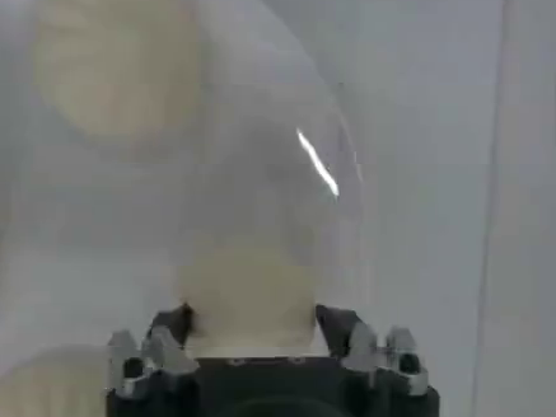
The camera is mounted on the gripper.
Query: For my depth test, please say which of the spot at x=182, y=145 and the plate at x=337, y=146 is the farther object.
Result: The plate at x=337, y=146 is the farther one.
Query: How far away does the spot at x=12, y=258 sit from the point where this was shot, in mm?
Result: Looks like 186mm.
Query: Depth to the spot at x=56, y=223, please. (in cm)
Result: Depth: 19cm.
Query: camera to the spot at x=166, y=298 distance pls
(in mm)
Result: 216mm.
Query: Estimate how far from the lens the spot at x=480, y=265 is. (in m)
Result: Maybe 0.34m.
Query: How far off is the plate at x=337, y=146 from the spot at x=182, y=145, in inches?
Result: My estimate is 4in.
